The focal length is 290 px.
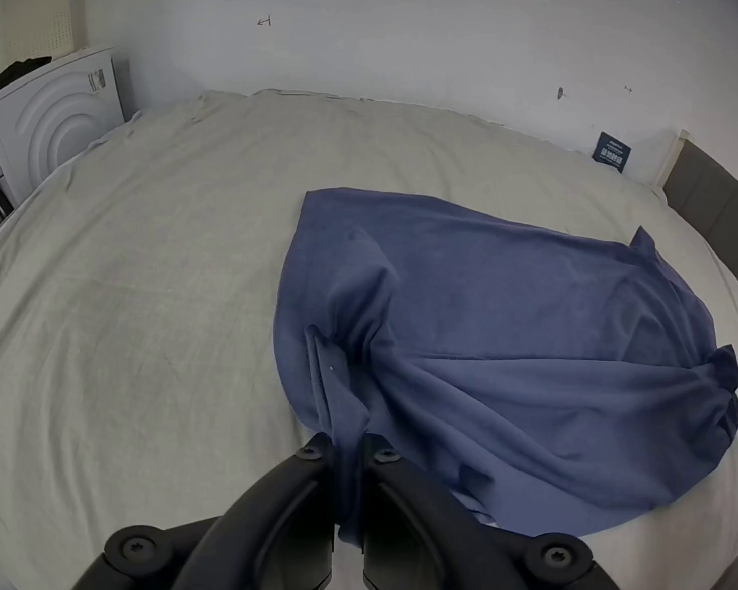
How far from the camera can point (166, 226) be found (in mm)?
245

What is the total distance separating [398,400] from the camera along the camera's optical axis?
6.07 inches

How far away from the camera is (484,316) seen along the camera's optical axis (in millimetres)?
208

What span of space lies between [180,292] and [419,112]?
2.338 feet

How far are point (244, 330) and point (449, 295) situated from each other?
6.00 inches

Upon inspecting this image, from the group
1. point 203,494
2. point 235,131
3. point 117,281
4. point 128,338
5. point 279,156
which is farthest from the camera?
point 235,131

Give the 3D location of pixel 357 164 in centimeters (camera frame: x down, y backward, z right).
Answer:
(-17.0, -35.1, -1.3)

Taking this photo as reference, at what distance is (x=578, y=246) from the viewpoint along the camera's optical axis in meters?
0.282

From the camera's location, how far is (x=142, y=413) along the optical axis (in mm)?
134

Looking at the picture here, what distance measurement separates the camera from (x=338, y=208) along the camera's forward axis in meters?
0.269

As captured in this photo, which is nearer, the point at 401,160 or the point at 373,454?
the point at 373,454

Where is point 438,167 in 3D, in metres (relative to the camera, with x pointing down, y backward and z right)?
(-0.182, -0.377, 0.100)

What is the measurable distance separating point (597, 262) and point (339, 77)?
0.905 metres

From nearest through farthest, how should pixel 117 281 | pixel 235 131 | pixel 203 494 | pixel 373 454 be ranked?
pixel 373 454 → pixel 203 494 → pixel 117 281 → pixel 235 131

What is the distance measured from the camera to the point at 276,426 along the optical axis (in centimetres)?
14.6

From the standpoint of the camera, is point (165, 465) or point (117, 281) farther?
point (117, 281)

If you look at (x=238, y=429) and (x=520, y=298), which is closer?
(x=238, y=429)

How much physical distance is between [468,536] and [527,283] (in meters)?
0.232

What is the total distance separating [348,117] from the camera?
1.716 ft

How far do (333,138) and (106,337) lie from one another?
0.414 m

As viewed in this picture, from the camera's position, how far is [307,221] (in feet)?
0.843

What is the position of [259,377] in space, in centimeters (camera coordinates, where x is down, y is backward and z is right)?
(5.1, -16.4, -6.7)

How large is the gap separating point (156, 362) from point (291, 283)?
11.5 centimetres
